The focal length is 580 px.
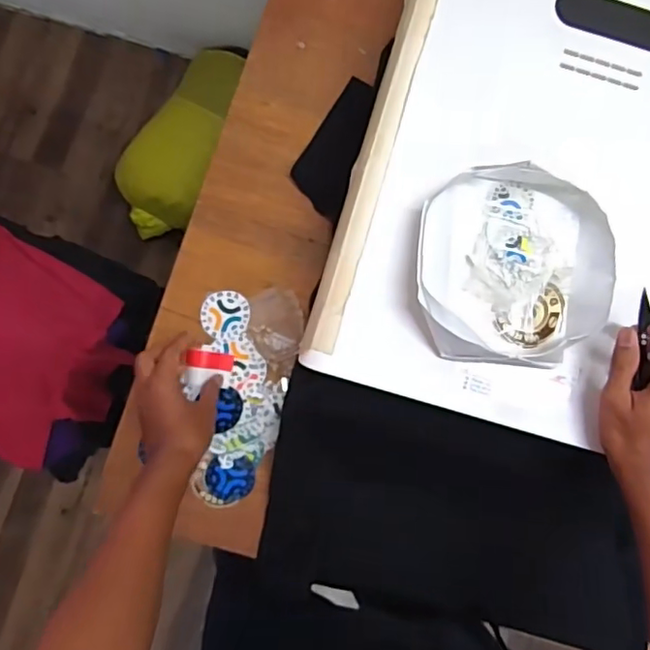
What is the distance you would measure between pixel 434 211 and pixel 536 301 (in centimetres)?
12.9

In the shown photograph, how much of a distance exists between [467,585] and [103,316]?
2.259 feet

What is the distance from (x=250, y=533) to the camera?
2.308 ft

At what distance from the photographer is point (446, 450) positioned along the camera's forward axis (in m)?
0.706

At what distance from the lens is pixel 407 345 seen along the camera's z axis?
55.1cm

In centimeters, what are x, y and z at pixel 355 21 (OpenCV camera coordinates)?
(4.4, -39.6, 76.7)

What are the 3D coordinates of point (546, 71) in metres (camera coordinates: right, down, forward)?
(0.222, -0.253, 0.561)

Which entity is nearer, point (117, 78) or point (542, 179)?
point (542, 179)

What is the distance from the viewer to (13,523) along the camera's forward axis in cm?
153.2

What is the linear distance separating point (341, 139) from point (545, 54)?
10.26 inches

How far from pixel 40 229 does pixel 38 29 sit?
1.842 ft

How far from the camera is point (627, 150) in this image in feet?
1.848

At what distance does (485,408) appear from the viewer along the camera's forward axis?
0.536m

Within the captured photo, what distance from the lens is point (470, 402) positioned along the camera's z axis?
21.18 inches

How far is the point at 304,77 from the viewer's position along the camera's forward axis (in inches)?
29.92

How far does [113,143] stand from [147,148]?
35.6 centimetres

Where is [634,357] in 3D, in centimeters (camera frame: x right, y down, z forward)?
(26.2, 2.8, 46.4)

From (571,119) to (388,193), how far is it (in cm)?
20.4

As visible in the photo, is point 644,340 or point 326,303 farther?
point 326,303

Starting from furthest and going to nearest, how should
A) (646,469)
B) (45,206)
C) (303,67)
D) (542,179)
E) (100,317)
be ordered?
(45,206)
(100,317)
(303,67)
(542,179)
(646,469)

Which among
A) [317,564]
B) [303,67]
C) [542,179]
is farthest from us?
[303,67]

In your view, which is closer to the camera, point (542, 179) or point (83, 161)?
point (542, 179)

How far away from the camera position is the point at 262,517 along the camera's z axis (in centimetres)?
70.5
